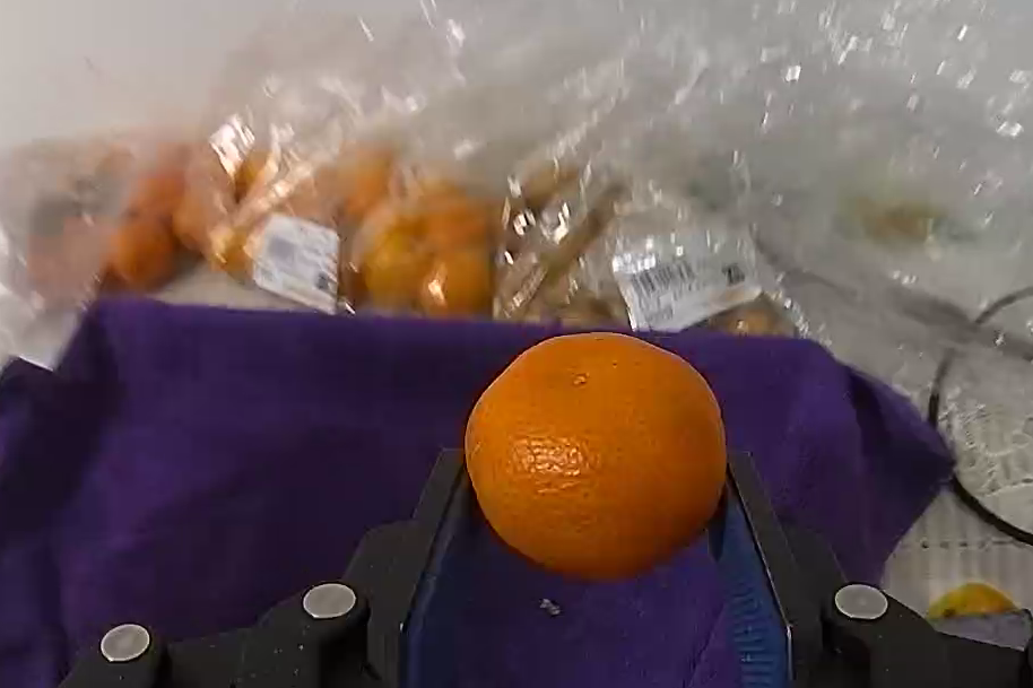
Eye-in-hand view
Question: Assess: is the large orange located at (596, 438) narrow enough for a finger spread of 97 millimetres? Return JSON.
Answer: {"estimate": true}

Question: The large orange located at (596, 438) stays where it is. Does the purple towel located at (200, 463) need to be moved left or right to reach it? Return JSON.
Answer: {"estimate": "right"}

Question: Is the large orange located at (596, 438) at a larger or smaller distance from the camera than the purple towel located at (200, 463)? Say farther or closer. Return JSON.
Answer: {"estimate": "closer"}

